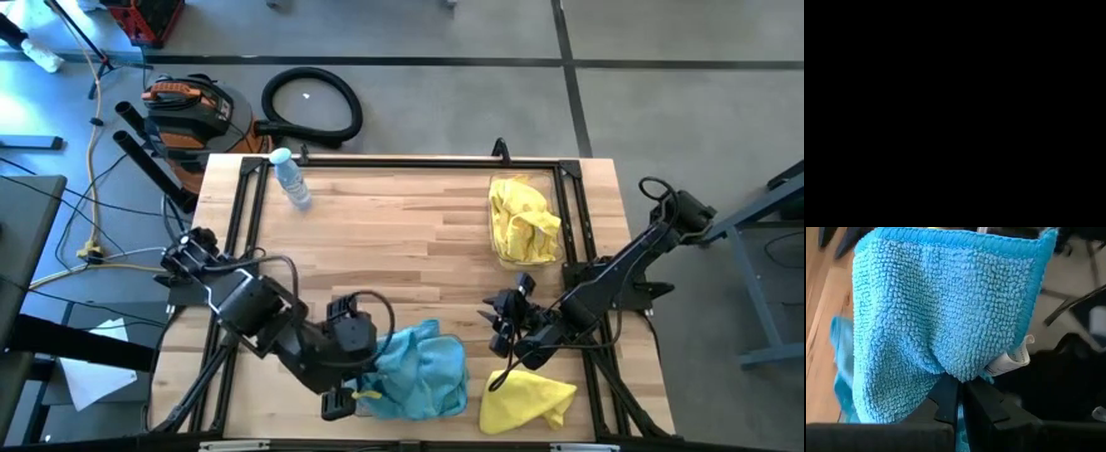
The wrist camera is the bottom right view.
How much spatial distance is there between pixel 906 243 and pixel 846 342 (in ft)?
0.785

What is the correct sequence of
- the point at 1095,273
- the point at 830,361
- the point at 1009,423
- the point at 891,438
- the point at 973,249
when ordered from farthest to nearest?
the point at 1095,273
the point at 830,361
the point at 973,249
the point at 1009,423
the point at 891,438

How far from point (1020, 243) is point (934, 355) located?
5.6cm

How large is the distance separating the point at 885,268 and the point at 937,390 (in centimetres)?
5.2

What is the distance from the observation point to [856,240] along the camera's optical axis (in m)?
0.329

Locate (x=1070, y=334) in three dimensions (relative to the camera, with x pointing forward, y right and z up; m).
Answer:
(0.864, 0.435, 0.020)

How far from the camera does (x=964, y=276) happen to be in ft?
0.285

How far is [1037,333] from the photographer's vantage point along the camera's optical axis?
143.1cm

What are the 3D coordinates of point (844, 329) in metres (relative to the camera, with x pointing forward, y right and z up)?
(0.292, -0.154, 0.014)

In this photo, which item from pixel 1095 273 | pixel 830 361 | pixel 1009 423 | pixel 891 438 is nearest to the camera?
pixel 891 438

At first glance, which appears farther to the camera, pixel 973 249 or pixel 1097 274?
pixel 1097 274

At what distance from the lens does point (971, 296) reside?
8.8cm

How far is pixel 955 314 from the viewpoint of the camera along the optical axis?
9.0 centimetres

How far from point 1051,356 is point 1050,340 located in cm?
69.0

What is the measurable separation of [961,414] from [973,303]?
0.153 feet

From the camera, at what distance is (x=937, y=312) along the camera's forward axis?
93mm

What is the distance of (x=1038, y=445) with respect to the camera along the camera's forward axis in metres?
0.038

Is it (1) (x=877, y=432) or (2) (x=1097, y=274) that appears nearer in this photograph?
(1) (x=877, y=432)

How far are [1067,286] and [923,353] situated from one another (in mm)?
1771

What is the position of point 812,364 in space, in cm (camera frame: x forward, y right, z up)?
(37.7, -26.1, -4.7)

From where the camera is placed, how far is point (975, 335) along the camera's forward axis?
8.9 cm

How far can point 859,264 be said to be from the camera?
0.299 feet
